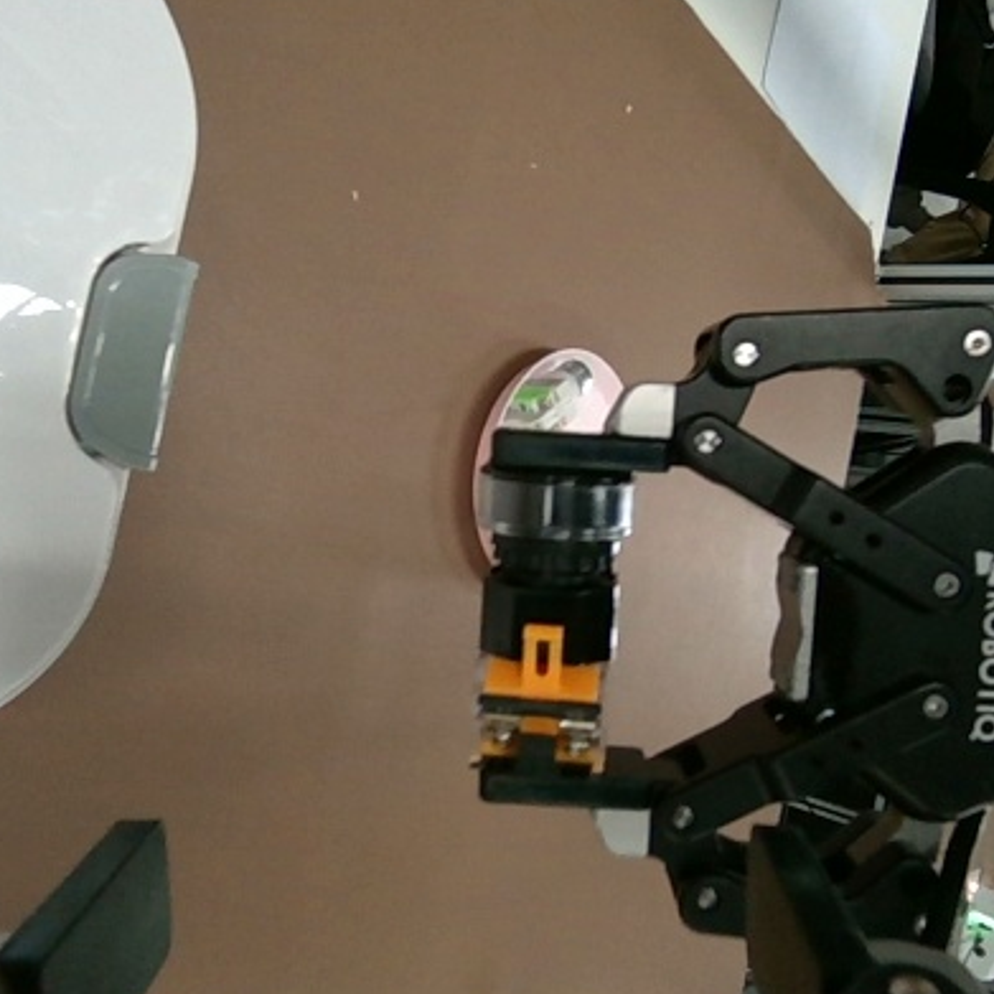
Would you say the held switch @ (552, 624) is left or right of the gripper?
Right
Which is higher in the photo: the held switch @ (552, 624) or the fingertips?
The held switch @ (552, 624)
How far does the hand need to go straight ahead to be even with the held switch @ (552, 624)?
Around 1.6 inches
